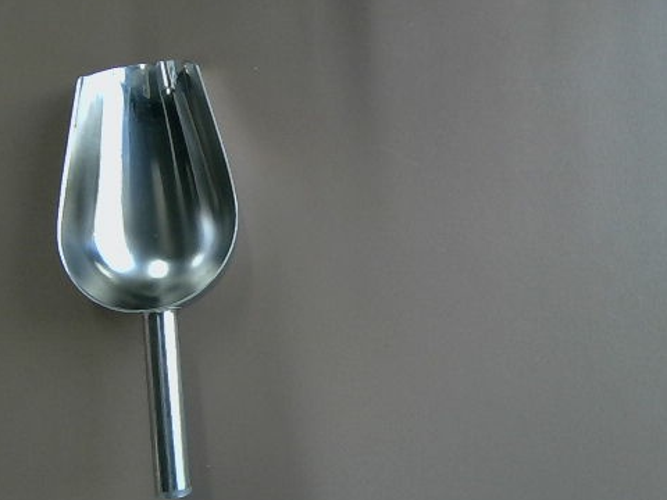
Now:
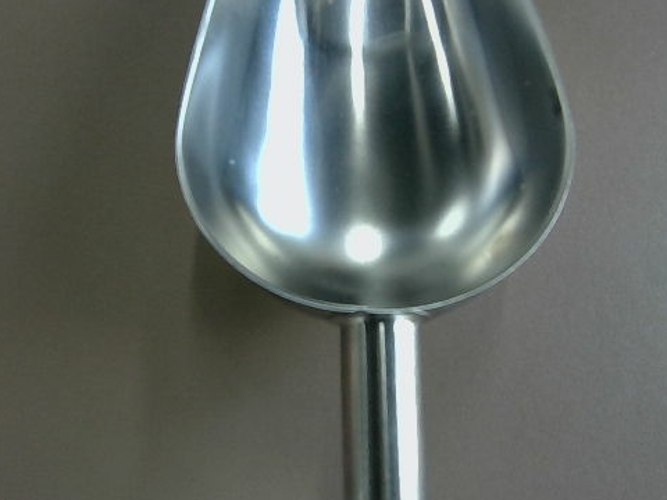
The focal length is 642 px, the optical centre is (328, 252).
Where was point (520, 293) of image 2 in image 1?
[254, 280]
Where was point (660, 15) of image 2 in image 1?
[320, 118]
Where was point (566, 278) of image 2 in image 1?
[277, 269]
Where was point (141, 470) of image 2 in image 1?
[76, 387]
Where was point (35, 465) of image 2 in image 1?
[25, 391]
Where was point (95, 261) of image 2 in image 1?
[37, 287]
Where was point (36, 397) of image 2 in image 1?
[20, 358]
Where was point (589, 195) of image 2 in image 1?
[287, 224]
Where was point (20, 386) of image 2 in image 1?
[11, 353]
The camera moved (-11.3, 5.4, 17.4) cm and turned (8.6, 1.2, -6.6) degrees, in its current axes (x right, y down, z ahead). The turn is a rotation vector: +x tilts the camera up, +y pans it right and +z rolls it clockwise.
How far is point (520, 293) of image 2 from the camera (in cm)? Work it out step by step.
In image 1: (254, 280)
Lens distortion: small
Corrected for the turn = (254, 280) rotated by (-8.6, -1.2, 6.6) degrees = (231, 368)
Shift in x = 231 - 520 = -289 px
Pixels from centre = 231 - 328 = -97 px
Depth = (focal length * move right - pixels from centre * move ahead) / shift = (642 * (-11.3) - (-97) * 17.4) / (-289) = (-7254.6 - (-1687.8)) / (-289) = -5566.8 / (-289) = 19.3 cm
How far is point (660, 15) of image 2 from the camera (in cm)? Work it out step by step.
In image 1: (320, 118)
Lens distortion: small
Corrected for the turn = (320, 118) rotated by (-8.6, -1.2, 6.6) degrees = (317, 215)
Shift in x = 317 - 660 = -343 px
Pixels from centre = 317 - 328 = -11 px
Depth = (focal length * move right - pixels from centre * move ahead) / shift = (642 * (-11.3) - (-11) * 17.4) / (-343) = (-7254.6 - (-191.4)) / (-343) = -7063.2 / (-343) = 20.6 cm
